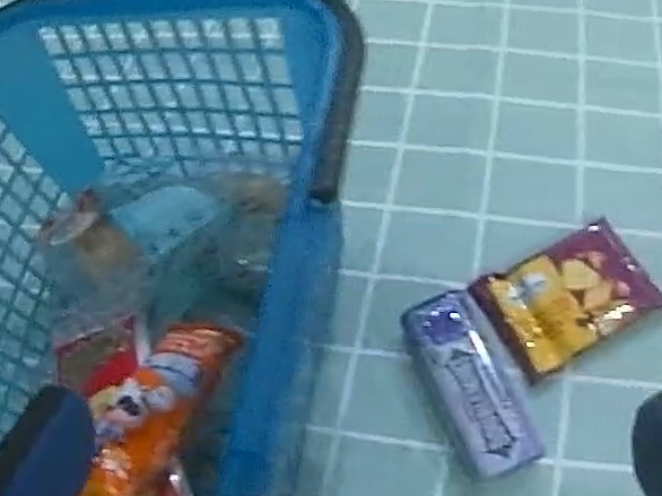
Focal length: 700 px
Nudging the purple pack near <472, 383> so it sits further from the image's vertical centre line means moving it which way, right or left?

Right.

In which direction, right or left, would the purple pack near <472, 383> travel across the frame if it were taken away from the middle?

Right.

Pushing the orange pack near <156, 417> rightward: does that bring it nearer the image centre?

Yes.

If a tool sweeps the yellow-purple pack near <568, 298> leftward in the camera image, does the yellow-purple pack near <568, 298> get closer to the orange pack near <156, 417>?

Yes.

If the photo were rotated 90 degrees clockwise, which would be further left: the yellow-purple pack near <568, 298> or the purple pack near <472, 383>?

The purple pack.

